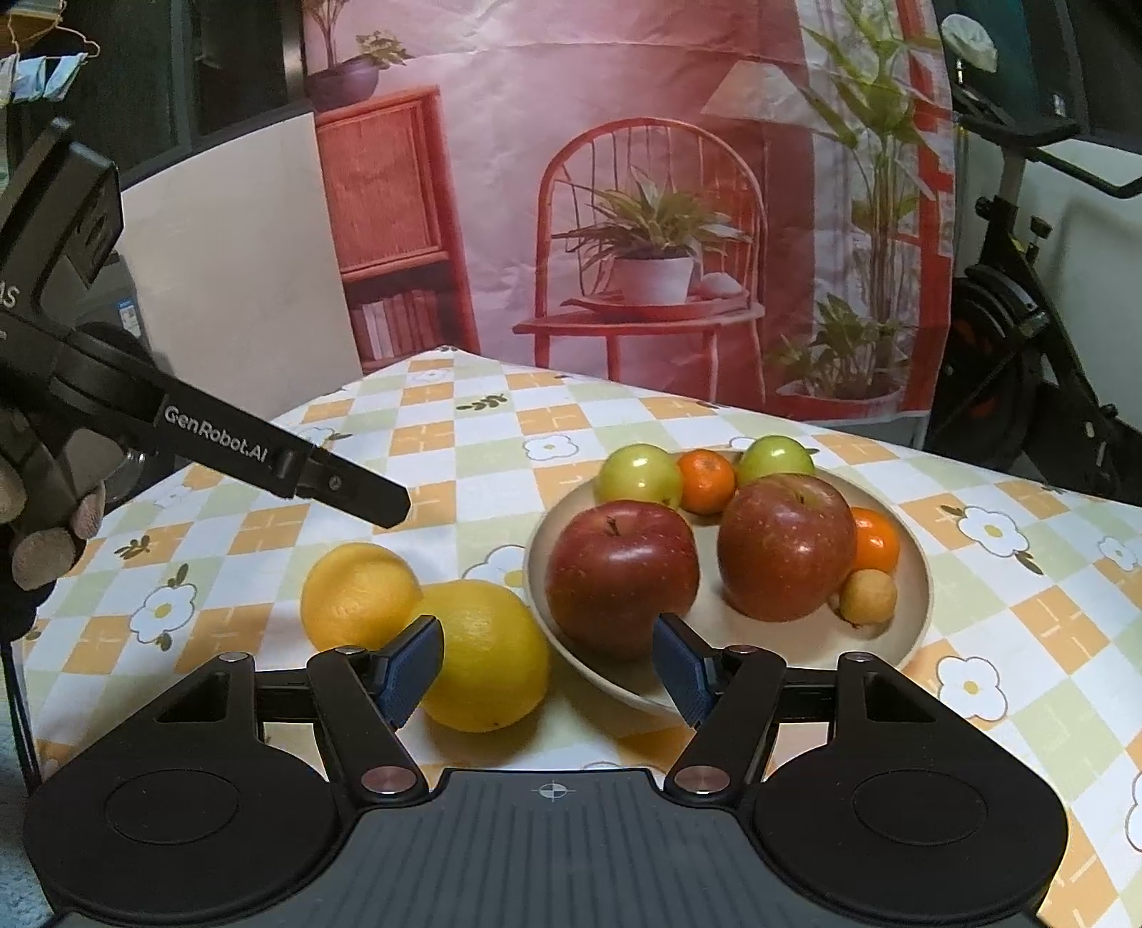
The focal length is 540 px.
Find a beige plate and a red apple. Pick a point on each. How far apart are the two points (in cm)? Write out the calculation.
Beige plate: at (814, 639), depth: about 21.0 cm
Red apple: at (624, 562), depth: about 18.8 cm
Difference in the image plane: about 10.0 cm
Depth difference = 21.0 - 18.8 = 2.2 cm
Total distance = sqrt(difference in the image plane^2 + depth difference^2) = sqrt(10.0^2 + 2.2^2) = 10.2 cm
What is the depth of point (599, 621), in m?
0.19
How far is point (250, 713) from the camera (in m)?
0.07
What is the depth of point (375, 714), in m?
0.07
